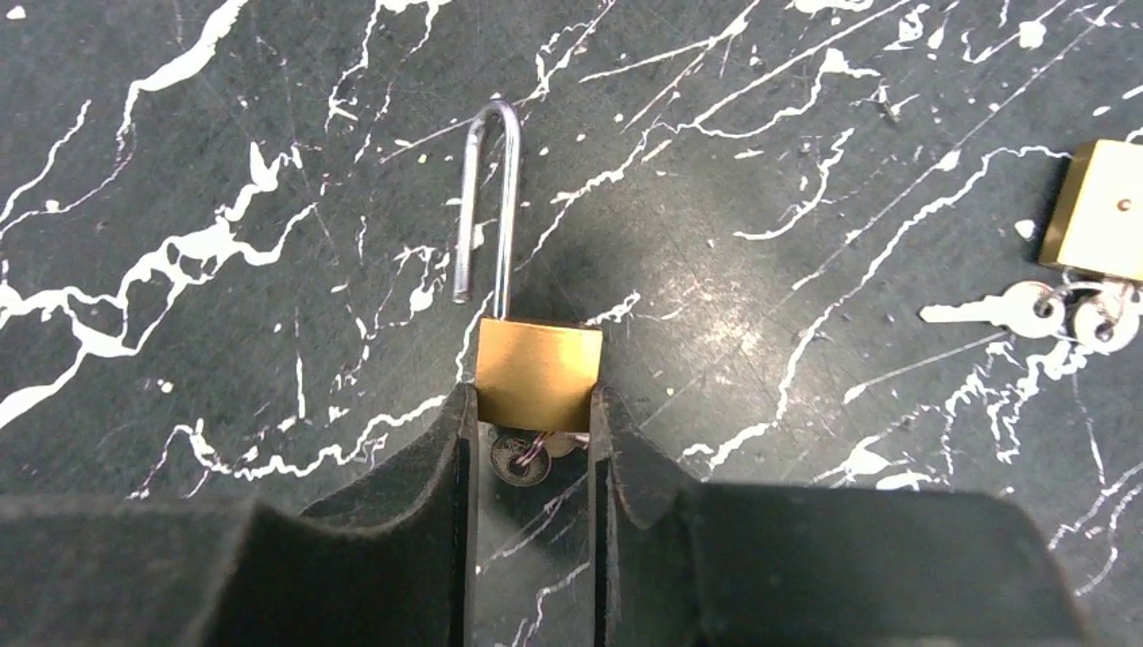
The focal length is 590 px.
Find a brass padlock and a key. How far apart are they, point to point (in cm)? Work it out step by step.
Brass padlock: pixel (1093, 239), depth ≈ 14.1 cm
Key: pixel (1030, 310), depth ≈ 15.2 cm
Difference across the image ≈ 1.8 cm
Depth difference = 15.2 - 14.1 = 1.1 cm
Total distance = √(difference across the image² + depth difference²) = √(1.8² + 1.1²) = 2.1 cm
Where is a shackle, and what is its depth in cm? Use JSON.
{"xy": [502, 108], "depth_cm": 15.5}
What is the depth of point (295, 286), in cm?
16.5
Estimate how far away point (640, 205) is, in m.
0.157
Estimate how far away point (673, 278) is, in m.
0.159
